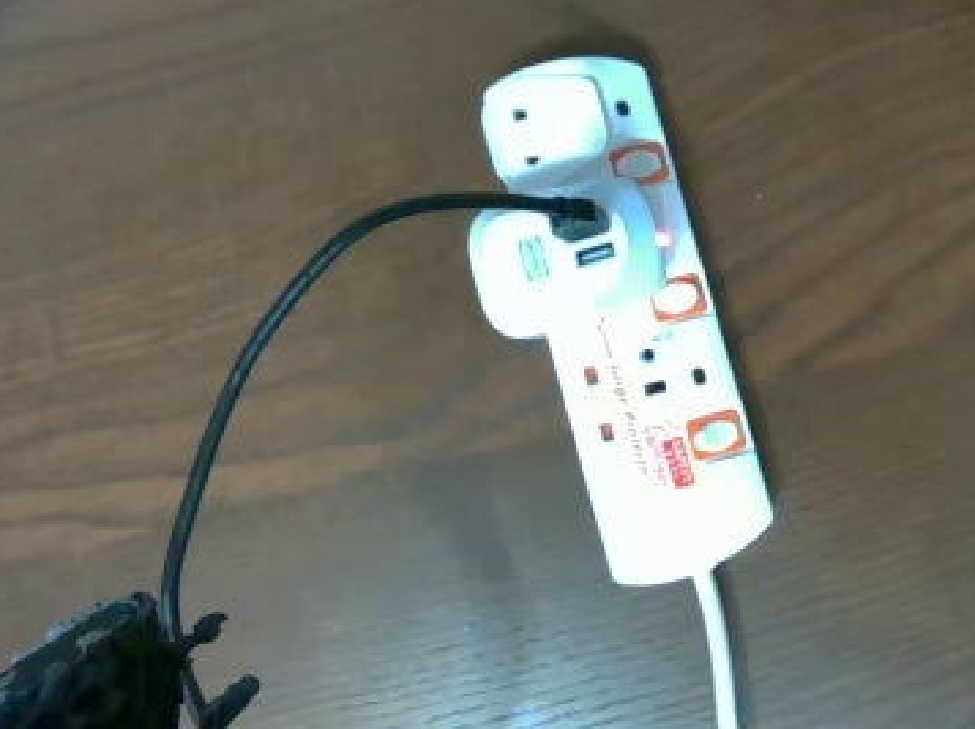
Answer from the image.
How far ahead, along the approach direction, is the white adapter at 585,285 from the gripper fingers?
=> Roughly 0.218 m ahead of the tips.
